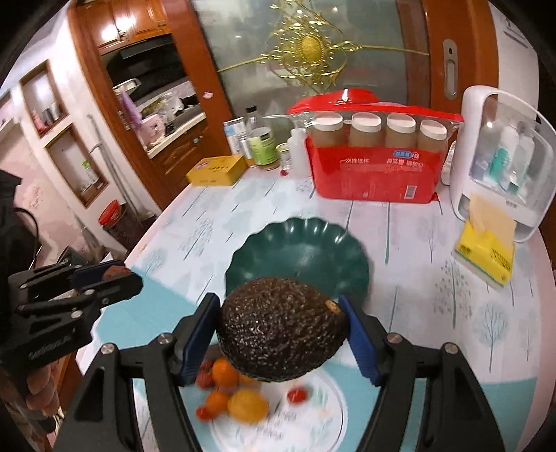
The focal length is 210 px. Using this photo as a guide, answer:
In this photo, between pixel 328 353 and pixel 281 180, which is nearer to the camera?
pixel 328 353

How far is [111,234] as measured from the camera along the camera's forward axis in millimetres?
1142

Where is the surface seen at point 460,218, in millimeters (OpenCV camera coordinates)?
(399, -45, 338)

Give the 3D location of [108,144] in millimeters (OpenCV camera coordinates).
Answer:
(-1147, -641, 980)

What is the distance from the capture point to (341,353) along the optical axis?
0.263m

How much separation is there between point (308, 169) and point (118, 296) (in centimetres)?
51.0

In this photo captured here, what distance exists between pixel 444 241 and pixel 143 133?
5.299 feet

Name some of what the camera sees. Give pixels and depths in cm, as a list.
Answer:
- dark bumpy avocado (281, 327): 9.0 cm
- green plate (295, 250): 39.3 cm
- white plate (312, 417): 21.0 cm

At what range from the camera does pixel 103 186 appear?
3.896 feet

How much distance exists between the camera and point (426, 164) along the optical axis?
0.307 metres

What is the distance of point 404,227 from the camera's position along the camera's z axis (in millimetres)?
372

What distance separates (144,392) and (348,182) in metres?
0.585

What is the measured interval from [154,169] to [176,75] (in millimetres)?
1297

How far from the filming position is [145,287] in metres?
0.427

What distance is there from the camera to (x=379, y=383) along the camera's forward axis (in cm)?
6.0

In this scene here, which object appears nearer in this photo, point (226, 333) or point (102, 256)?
point (226, 333)

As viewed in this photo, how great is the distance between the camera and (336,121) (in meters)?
0.317

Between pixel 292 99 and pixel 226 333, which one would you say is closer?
pixel 226 333
